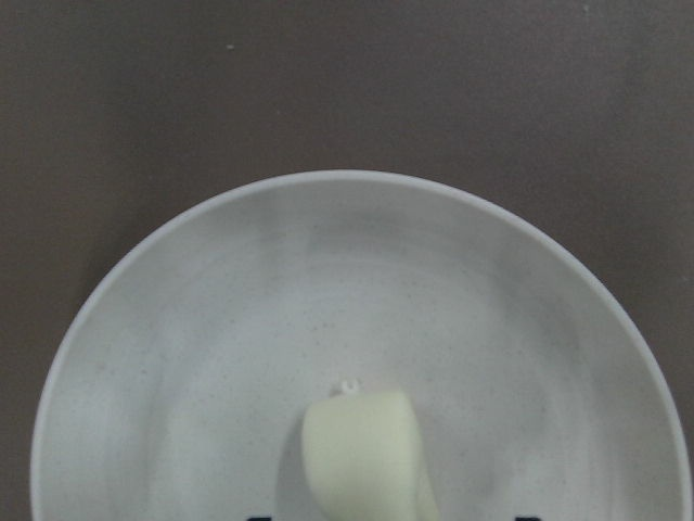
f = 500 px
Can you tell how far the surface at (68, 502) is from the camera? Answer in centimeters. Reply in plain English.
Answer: That's 16.0 centimetres.
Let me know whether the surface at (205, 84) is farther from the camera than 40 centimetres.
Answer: no
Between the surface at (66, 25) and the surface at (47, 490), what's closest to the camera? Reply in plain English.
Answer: Pretty sure it's the surface at (47, 490).
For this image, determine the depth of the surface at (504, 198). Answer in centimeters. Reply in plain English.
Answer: It's 16.7 centimetres away.
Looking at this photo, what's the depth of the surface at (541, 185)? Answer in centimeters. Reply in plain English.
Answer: The surface at (541, 185) sits about 16.6 centimetres away.
